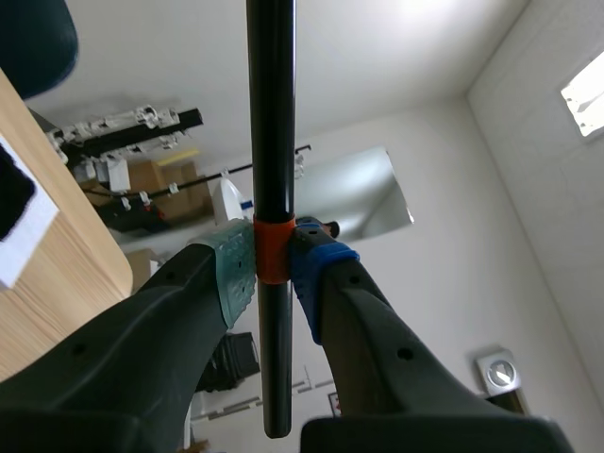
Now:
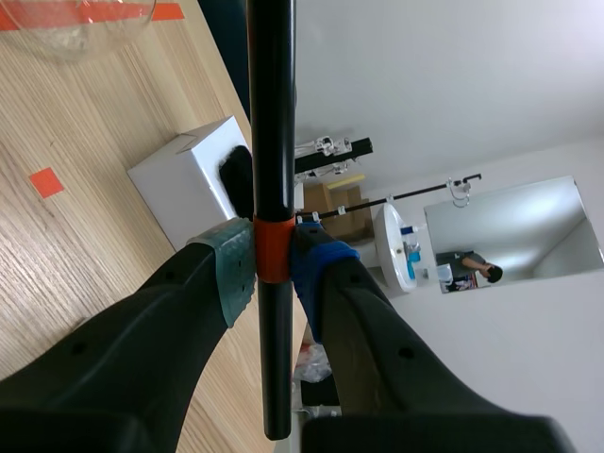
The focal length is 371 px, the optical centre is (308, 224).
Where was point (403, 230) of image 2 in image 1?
[243, 205]
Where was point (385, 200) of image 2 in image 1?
[220, 175]
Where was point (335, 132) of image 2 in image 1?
[158, 101]
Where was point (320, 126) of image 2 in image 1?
[138, 94]
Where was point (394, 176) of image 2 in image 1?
[230, 150]
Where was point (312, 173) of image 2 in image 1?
[137, 148]
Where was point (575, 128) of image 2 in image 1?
[384, 104]
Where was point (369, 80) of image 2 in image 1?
[190, 43]
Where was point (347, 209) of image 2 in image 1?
[180, 187]
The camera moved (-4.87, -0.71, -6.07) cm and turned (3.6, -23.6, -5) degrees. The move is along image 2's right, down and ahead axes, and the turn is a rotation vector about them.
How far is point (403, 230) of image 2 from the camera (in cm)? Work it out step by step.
In image 1: (243, 205)
Lens distortion: small
With the camera's turn undone = (243, 205) rotated by (-3.6, 23.6, 5) degrees = (399, 230)
Parallax in x = 399 − 403 = -4 px, too small to triangulate
Estimated depth ≈ 263.9 cm
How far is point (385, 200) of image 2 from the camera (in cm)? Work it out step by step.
In image 1: (220, 175)
Lens distortion: small
With the camera's turn undone = (220, 175) rotated by (-3.6, 23.6, 5) degrees = (379, 199)
Parallax in x = 379 − 385 = -6 px, too small to triangulate
Estimated depth ≈ 189.1 cm
